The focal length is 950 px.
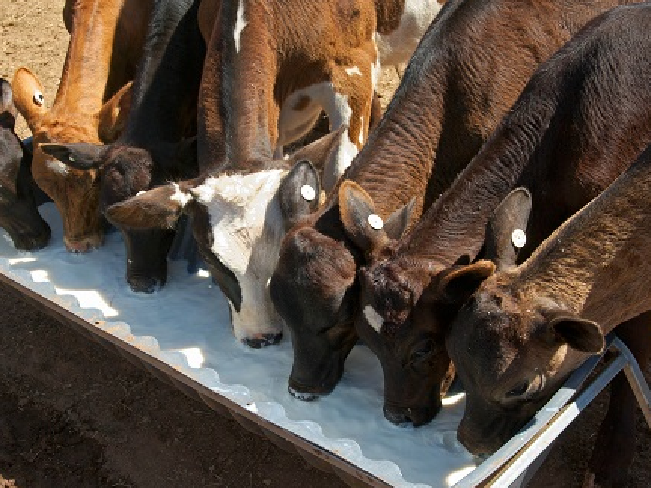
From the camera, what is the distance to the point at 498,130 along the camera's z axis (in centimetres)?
467

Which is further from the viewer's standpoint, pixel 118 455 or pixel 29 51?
pixel 29 51

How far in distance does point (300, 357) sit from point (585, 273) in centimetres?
142

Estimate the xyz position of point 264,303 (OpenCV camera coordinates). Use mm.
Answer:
(-316, 308, 4926)

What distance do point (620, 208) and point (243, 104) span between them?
2143 millimetres

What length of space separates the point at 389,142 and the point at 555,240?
4.10ft

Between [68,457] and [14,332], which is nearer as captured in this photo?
[68,457]

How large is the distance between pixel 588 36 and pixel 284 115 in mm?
2054

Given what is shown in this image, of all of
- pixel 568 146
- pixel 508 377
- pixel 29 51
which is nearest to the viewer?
pixel 508 377

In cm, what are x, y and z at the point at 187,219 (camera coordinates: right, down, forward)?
(-83, -15, 571)

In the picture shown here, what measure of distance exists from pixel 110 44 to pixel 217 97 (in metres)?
1.55

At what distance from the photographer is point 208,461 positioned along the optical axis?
5121mm

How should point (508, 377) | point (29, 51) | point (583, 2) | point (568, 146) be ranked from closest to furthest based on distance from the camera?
point (508, 377) → point (568, 146) → point (583, 2) → point (29, 51)

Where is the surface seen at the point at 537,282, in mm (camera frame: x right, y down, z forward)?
(852, 156, 3895)

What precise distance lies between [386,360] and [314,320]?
389mm

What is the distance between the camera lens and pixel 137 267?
18.5 ft

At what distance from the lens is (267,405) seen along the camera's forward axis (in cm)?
409

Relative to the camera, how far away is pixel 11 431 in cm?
548

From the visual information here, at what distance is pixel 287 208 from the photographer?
15.4 ft

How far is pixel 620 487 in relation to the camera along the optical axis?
15.2 feet

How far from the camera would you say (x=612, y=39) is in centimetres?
465

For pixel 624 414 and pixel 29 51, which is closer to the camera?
pixel 624 414

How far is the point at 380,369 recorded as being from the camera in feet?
16.1
